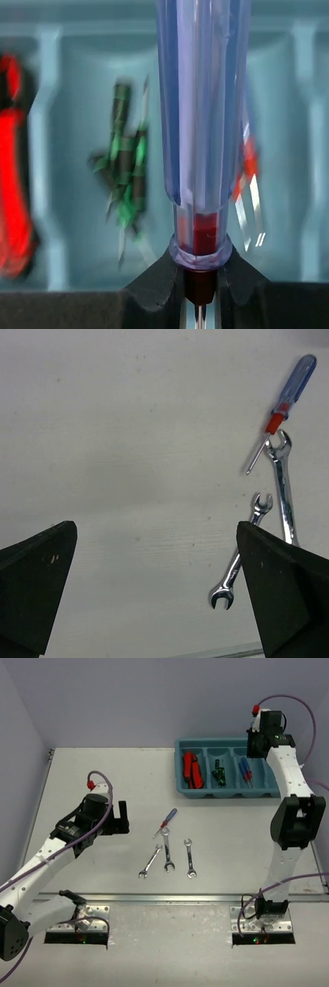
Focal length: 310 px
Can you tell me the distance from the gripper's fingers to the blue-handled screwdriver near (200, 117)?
About 3.2 inches
